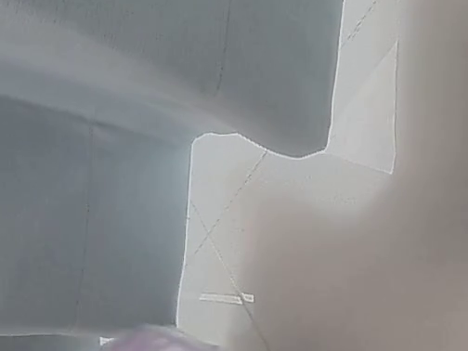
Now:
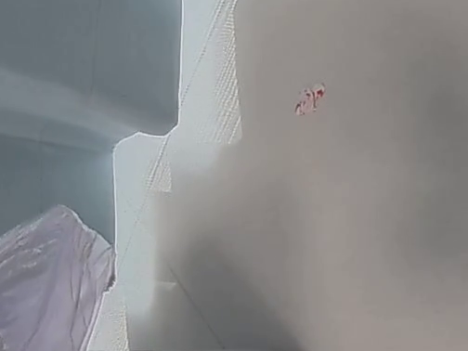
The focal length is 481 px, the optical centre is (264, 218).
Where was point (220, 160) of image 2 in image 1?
[371, 206]
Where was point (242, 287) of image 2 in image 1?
out of view
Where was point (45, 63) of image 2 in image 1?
[147, 19]
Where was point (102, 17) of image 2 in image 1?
out of view
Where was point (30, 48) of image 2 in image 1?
out of view
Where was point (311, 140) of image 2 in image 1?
out of view
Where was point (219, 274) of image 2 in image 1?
out of view
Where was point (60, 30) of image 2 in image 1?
out of view
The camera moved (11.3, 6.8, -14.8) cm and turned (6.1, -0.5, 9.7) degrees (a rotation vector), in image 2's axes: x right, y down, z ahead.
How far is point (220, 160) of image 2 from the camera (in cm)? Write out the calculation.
In image 1: (371, 206)
Lens distortion: small
Without the rotation = (371, 206) rotated by (-6.1, 0.5, -9.7) degrees = (376, 239)
Parallax in x = 376 - 220 = 156 px
Pixels from centre = 376 - 264 = 112 px
Depth = (focal length * move right - pixels from centre * move ahead) / parallax = (481 * 11.3 - 112 * (-14.8)) / 156 = (5435.3 - (-1657.6)) / 156 = 7092.9 / 156 = 45.5 cm
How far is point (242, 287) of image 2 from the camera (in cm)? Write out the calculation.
In image 1: out of view, so can't triangulate
Estimated depth ≈ 41.5 cm
